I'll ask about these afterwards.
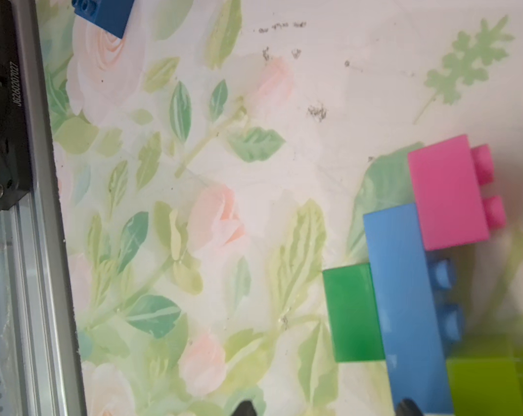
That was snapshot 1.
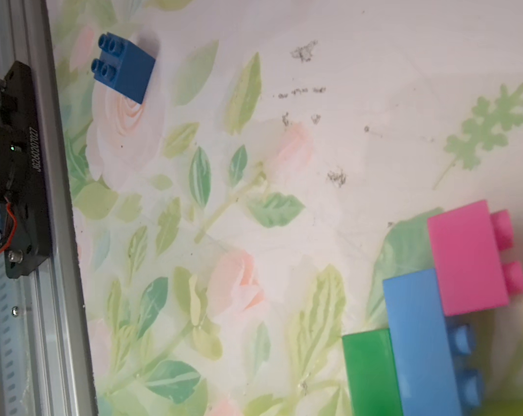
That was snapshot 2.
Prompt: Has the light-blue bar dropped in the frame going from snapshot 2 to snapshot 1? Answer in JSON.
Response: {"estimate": "no"}

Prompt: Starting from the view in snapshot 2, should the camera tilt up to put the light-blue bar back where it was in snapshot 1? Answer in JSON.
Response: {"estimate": "no"}

